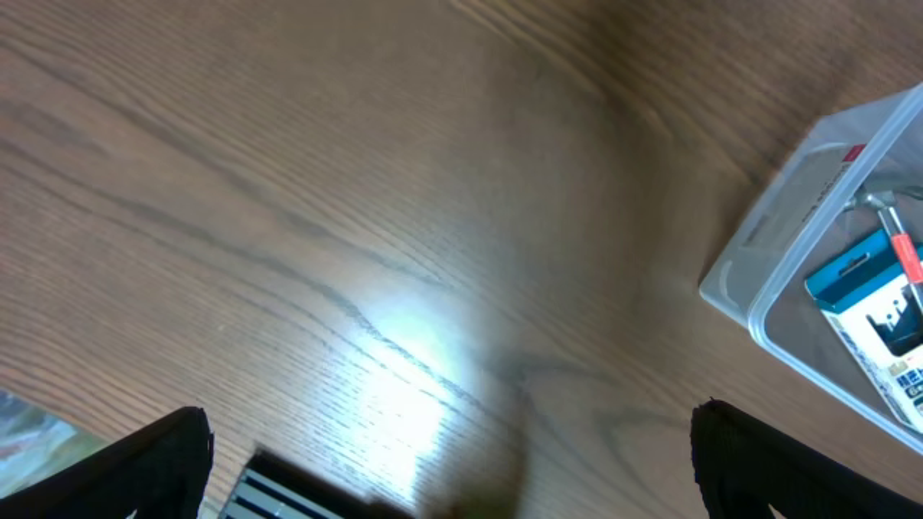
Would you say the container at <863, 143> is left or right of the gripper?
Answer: Right, judging by the image.
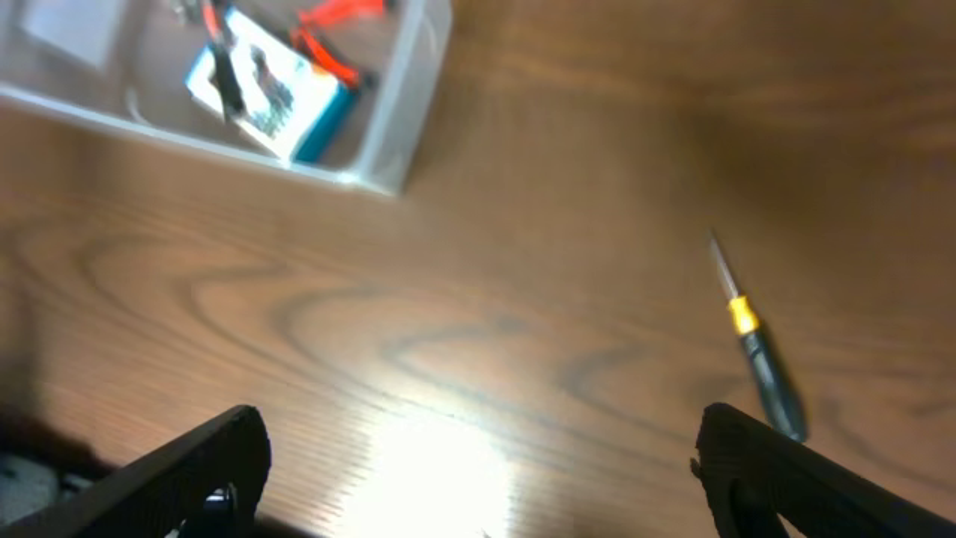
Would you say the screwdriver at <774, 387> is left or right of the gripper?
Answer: Right, judging by the image.
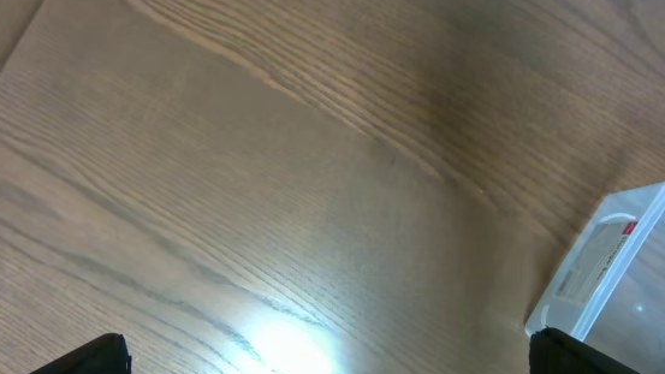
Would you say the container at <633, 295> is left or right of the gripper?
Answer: Right, judging by the image.
